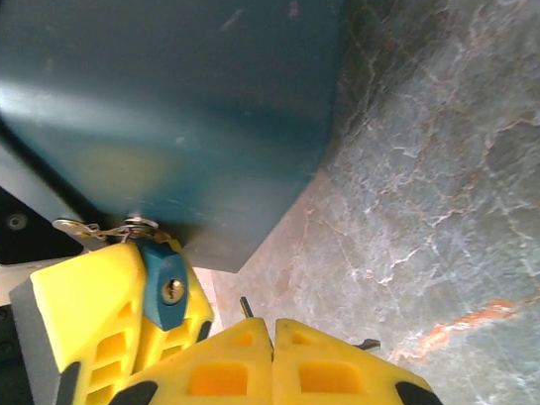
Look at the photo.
- range to the spot at 33,310: 131 mm
- the spot at 387,48 / the spot at 418,241 distance: 72 mm
- depth offset the spot at 387,48 relative to the spot at 348,357: 66 mm
- distance between the spot at 202,350 and the spot at 470,365: 101 mm
